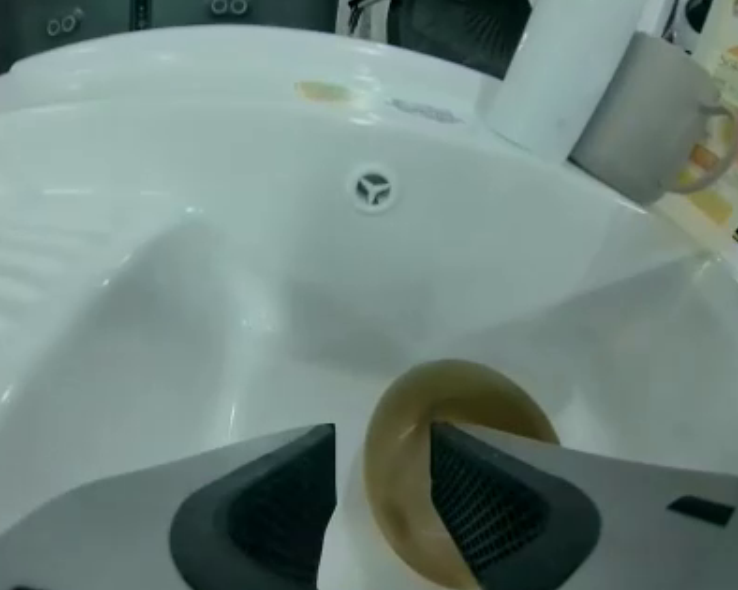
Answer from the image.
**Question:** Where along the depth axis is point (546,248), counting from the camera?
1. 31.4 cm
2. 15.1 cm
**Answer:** 2. 15.1 cm

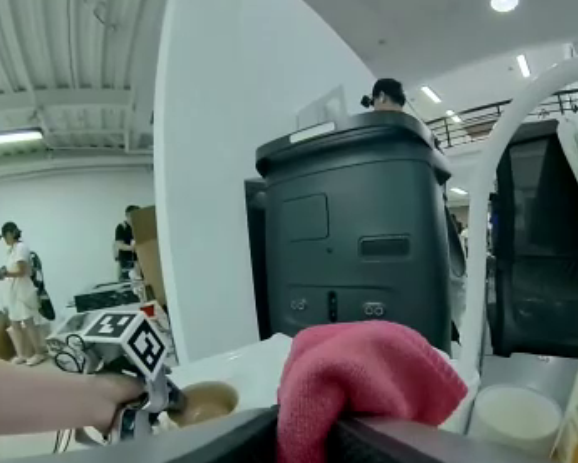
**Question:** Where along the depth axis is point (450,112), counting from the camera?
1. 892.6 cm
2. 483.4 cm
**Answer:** 2. 483.4 cm

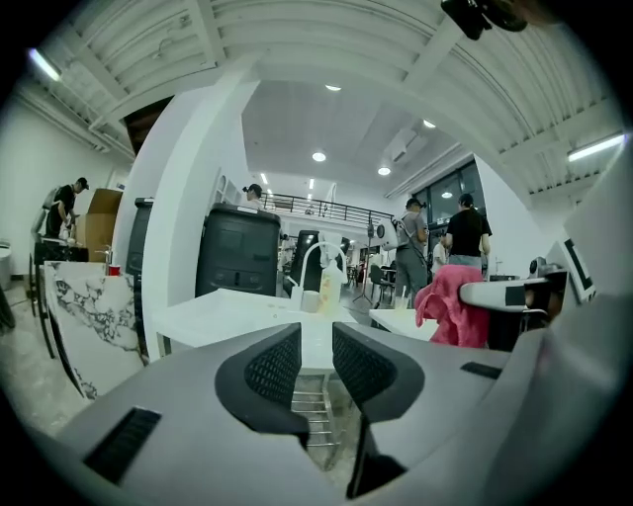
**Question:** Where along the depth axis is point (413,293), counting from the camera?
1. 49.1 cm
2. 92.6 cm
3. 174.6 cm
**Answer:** 3. 174.6 cm

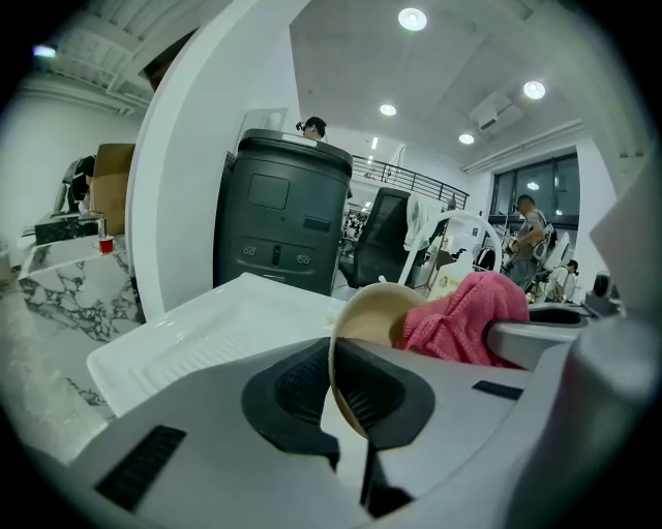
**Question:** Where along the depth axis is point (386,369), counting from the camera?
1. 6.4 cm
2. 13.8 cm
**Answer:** 1. 6.4 cm

